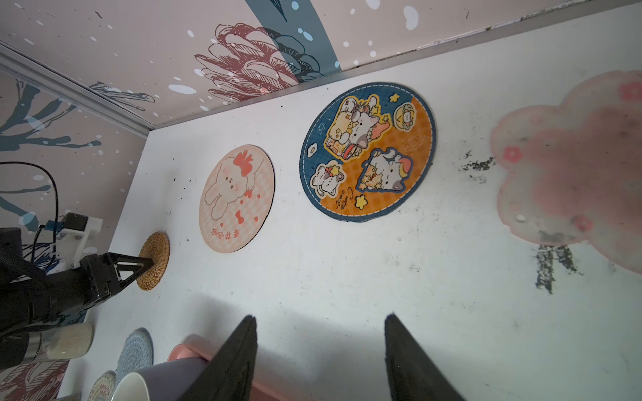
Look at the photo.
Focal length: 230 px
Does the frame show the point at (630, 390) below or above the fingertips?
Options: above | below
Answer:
below
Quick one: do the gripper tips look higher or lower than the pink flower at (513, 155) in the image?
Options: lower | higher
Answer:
lower
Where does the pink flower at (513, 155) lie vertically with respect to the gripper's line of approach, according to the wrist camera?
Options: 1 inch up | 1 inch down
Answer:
1 inch up
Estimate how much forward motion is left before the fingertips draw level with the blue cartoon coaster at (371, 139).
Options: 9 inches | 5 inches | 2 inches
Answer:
9 inches
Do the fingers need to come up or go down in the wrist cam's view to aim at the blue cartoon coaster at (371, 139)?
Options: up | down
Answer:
up
